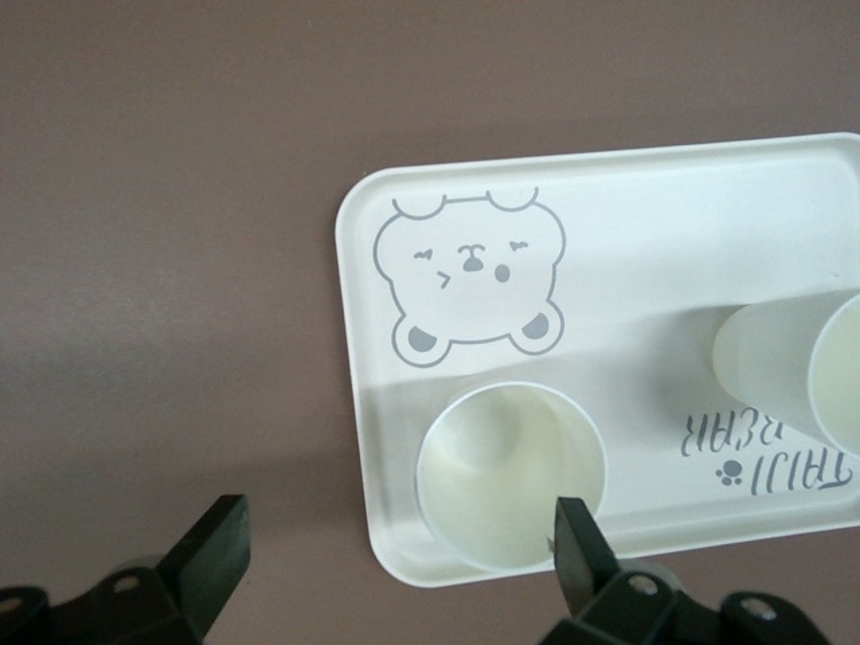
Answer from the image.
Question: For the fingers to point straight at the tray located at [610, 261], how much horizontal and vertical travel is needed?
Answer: Right by 0.107 m; up by 0.088 m.

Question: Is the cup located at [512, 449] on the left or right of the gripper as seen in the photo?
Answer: Right.

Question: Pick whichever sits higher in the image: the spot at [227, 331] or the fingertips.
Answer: The spot at [227, 331].

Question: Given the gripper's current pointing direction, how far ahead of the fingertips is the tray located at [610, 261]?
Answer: About 0.131 m.

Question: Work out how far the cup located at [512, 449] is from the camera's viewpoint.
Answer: About 0.286 m.

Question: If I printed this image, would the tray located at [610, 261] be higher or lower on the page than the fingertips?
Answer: Higher.

